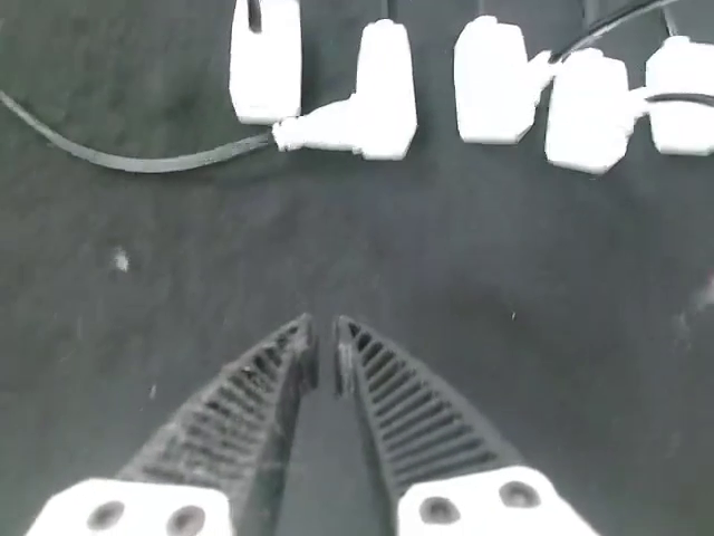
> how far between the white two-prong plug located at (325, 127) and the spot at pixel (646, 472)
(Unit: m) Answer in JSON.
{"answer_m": 0.20}
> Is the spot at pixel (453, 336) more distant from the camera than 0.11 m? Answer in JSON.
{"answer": true}
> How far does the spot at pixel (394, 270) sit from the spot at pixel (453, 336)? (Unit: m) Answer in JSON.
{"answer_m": 0.04}
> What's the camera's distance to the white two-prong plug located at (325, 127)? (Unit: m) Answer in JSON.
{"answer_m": 0.22}
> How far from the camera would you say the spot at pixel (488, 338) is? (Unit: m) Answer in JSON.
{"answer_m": 0.22}
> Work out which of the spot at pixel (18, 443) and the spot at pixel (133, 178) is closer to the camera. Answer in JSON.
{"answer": "spot at pixel (18, 443)"}
